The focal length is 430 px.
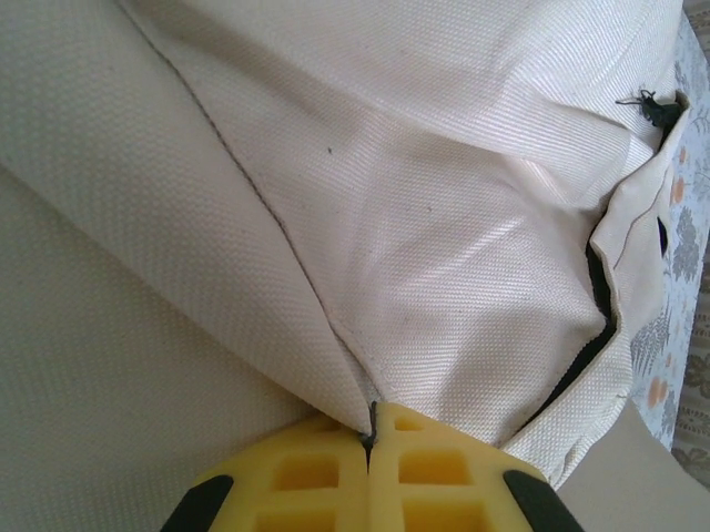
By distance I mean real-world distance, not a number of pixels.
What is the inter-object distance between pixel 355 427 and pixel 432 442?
1.4cm

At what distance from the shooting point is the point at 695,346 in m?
0.639

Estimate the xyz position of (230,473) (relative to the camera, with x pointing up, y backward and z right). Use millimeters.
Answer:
(-31, -64, -19)

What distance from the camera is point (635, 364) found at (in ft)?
1.495

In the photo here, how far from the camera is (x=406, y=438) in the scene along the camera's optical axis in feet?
0.243

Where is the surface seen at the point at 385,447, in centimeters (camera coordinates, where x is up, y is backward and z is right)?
(-3.0, -7.1, 0.4)

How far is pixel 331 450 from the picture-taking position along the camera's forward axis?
7.1cm

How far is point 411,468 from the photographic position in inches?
2.77

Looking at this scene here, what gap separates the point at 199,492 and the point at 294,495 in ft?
0.044

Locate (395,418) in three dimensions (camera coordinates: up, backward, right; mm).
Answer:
(-29, -83, 7)

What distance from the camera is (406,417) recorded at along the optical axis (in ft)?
0.272

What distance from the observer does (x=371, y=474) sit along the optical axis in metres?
0.064

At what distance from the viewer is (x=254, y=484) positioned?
62 mm

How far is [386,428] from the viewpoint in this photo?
7.8 cm
